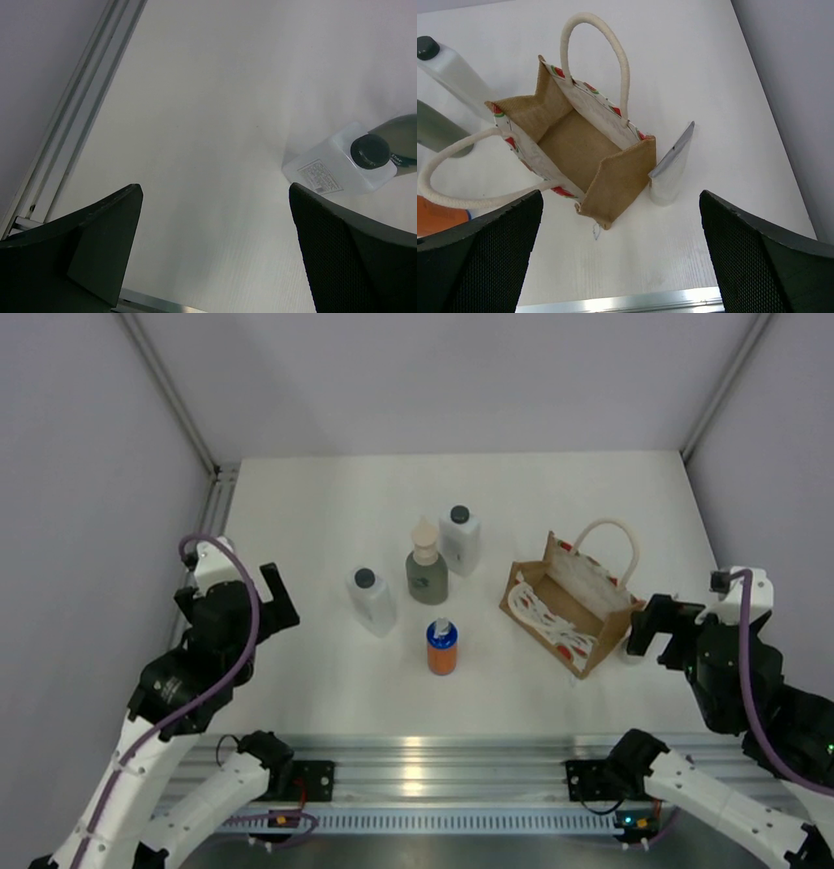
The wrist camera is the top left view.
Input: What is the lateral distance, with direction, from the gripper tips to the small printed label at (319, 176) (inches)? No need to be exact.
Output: Roughly 5 inches to the right.
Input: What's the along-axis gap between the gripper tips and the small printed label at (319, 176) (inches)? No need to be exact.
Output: 4 inches.
